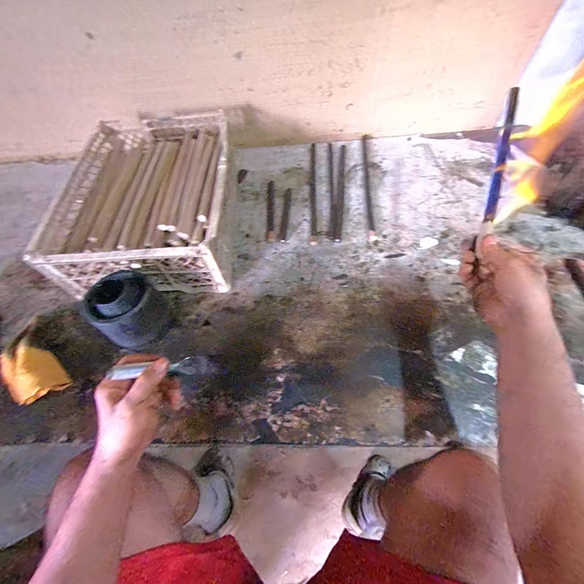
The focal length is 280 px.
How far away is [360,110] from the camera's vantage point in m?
0.700

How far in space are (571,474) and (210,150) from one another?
29.02 inches

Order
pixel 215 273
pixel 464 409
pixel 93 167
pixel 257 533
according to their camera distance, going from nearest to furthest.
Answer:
pixel 464 409 < pixel 215 273 < pixel 93 167 < pixel 257 533

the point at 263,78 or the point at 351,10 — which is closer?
the point at 351,10

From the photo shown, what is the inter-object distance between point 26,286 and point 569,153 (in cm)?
119.9

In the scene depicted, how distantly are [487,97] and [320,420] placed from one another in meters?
0.830

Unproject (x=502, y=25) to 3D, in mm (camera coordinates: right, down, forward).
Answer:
(435, -550, 569)

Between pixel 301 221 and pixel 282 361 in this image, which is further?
pixel 301 221

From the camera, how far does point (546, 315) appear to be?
0.980ft

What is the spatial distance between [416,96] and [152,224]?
2.244 feet

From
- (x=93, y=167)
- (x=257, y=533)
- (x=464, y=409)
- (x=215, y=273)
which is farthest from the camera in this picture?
(x=257, y=533)

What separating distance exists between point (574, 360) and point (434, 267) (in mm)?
256

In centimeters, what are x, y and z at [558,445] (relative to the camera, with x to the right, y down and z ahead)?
(25.5, 14.7, 26.3)

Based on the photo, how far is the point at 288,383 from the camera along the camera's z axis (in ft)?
1.490

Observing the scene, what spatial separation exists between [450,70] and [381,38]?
0.596 feet

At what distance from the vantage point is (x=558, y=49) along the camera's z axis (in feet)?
1.937

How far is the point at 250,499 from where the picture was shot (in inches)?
31.44

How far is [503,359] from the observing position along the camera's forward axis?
1.050ft

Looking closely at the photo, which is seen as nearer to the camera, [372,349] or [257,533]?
[372,349]

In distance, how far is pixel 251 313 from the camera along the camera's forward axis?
52.9 centimetres

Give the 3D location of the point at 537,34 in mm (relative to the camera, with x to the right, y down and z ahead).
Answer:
(513, -538, 576)

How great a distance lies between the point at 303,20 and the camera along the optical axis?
1.848 ft

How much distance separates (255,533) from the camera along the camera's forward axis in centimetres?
76.9
